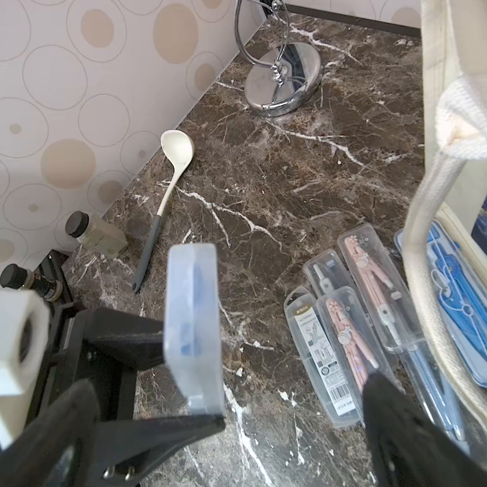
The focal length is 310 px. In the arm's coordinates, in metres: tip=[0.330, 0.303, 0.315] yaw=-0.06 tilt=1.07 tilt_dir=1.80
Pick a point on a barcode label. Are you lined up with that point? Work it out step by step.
Barcode label: at (330, 373)
Spot straight below the gripper: (363, 410)
Offset right in the picture ≈ -0.024 m
Offset up in the picture ≈ 0.032 m
Picture right, in the arm's axes = (cos(yaw), sin(yaw)) = (cos(-0.06), sin(-0.06)) = (0.998, -0.060)
Picture up, in the arm's axes = (-sin(yaw), cos(yaw)) = (0.060, 0.998)
Move = offset right × picture right + offset up × picture up = -0.024 × (0.998, -0.060) + 0.032 × (0.060, 0.998) = (-0.022, 0.033) m
New position = tip + move = (0.330, 0.303) + (-0.022, 0.033) = (0.308, 0.336) m
Length of the move = √((-0.022)² + 0.033²) = 0.040 m
Lined up (within 0.02 m)? 0.040 ≥ 0.02, so no
